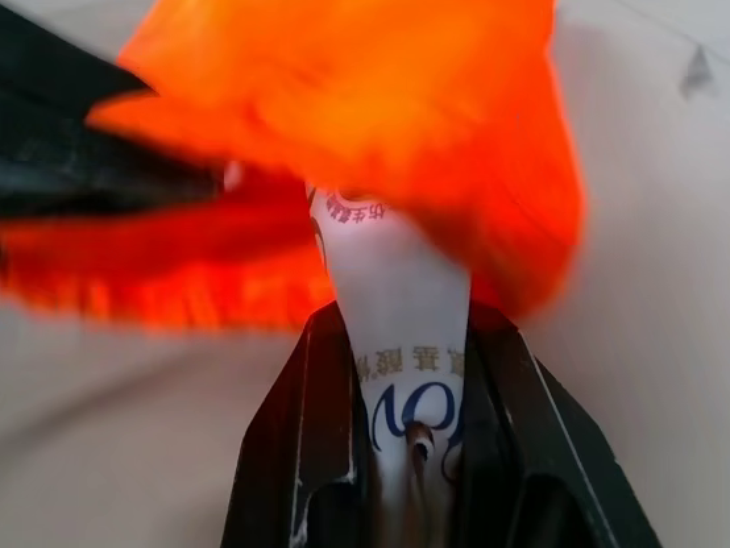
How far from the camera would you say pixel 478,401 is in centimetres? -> 6.6
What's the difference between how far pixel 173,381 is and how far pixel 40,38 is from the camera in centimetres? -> 3.8
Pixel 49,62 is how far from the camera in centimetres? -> 7.6
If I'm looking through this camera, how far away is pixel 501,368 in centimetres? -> 6.9
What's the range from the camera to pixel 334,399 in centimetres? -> 6.4
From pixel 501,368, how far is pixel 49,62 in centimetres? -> 8.0
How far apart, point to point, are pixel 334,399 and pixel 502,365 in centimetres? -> 2.3
